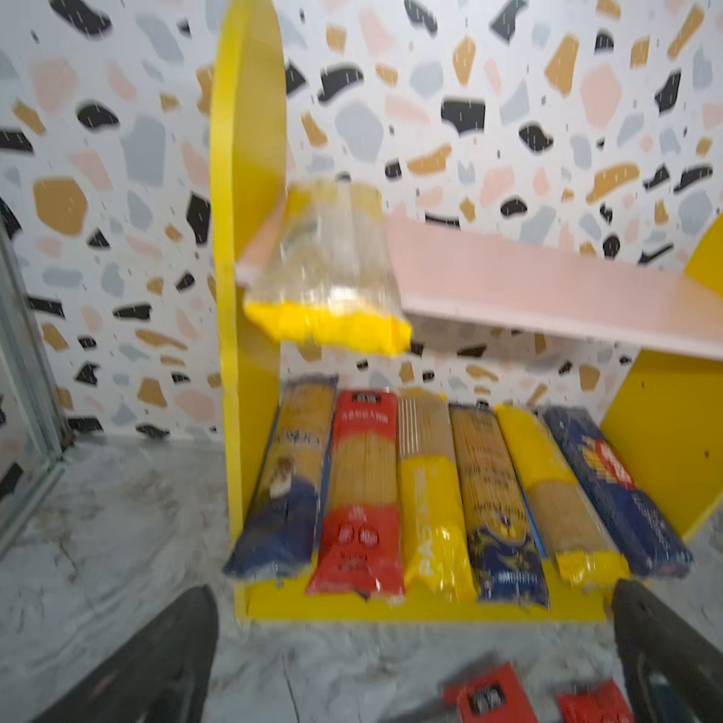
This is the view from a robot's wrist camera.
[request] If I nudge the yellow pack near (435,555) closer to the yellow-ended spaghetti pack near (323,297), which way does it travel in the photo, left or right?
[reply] left
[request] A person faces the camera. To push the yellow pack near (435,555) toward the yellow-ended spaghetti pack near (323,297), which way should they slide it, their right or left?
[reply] right
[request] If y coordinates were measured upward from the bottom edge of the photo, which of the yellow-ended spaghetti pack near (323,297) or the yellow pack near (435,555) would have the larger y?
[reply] the yellow-ended spaghetti pack
